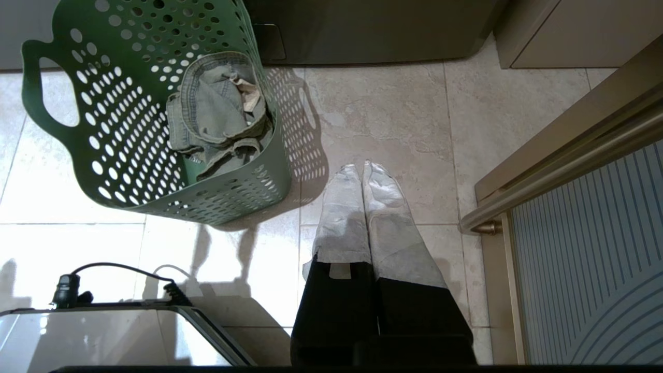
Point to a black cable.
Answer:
[115, 264]

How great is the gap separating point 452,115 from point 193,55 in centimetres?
57.9

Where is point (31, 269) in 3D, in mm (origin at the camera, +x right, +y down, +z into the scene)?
(-628, 172, 687)

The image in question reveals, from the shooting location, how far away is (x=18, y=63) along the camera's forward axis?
79.2 cm

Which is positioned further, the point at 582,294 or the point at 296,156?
the point at 296,156

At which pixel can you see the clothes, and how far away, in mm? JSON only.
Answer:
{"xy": [218, 113], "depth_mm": 691}

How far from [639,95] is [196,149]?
2.326 feet

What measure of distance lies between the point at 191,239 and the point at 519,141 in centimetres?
74.7

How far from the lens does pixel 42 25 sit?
0.688m

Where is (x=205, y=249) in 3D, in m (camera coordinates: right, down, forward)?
(-0.266, 0.130, 0.692)

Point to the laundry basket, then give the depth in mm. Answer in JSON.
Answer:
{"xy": [119, 171], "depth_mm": 500}

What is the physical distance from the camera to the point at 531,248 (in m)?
0.524

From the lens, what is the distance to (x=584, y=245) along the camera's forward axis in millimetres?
412

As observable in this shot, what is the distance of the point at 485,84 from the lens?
30.90 inches

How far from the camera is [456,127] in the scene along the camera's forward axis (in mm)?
757

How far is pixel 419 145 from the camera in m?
0.748

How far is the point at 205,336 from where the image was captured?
41.7 cm

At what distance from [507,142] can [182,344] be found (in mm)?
731

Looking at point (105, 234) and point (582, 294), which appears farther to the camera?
point (105, 234)
